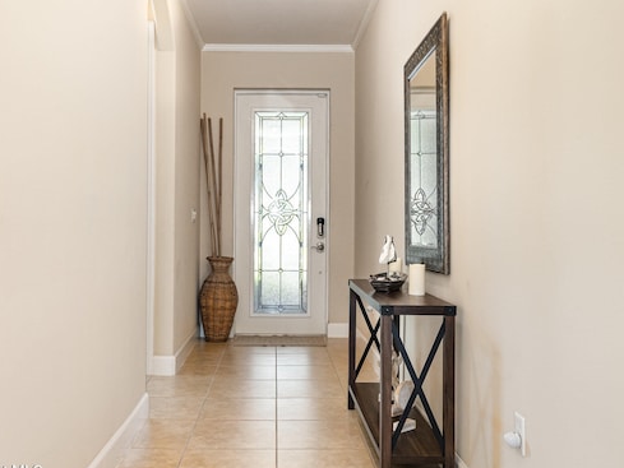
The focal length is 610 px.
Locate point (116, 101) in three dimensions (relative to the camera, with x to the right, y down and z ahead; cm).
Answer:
(-83, -57, 255)

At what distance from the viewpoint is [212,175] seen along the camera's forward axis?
17.9ft

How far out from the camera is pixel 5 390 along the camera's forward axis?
4.94ft

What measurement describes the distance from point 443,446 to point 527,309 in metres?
0.86

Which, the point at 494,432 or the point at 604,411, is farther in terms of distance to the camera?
the point at 494,432

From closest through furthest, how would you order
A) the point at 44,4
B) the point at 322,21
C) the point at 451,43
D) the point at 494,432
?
the point at 44,4
the point at 494,432
the point at 451,43
the point at 322,21

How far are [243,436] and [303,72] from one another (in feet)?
12.0

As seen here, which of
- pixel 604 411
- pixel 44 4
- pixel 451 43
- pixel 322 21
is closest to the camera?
pixel 604 411

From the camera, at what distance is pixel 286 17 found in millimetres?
4789

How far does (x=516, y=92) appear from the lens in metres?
1.88

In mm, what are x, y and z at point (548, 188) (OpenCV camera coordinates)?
(627, -123, 1663)

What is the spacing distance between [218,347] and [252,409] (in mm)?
1767

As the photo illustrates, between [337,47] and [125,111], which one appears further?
[337,47]

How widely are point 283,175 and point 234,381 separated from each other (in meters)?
2.28

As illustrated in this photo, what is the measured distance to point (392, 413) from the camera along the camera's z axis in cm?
255

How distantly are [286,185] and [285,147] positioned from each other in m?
0.36

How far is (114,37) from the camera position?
2481 millimetres

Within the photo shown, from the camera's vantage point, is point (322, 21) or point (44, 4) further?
point (322, 21)

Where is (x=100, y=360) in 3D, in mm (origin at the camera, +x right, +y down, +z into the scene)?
(-827, 493, 2351)

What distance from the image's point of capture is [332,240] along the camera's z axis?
222 inches

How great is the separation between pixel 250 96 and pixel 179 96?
144 cm

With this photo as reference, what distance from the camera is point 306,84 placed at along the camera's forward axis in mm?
5610

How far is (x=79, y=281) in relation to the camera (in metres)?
2.07
